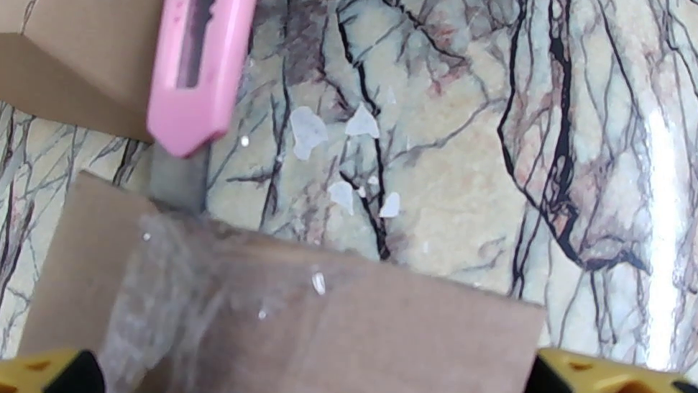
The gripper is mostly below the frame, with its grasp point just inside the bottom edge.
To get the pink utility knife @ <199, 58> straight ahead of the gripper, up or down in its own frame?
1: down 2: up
2: up
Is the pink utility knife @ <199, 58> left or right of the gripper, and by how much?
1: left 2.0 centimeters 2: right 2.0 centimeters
1: left 2.0 centimeters
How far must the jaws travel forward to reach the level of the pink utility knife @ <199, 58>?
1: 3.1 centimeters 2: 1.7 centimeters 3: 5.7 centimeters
3: 5.7 centimeters
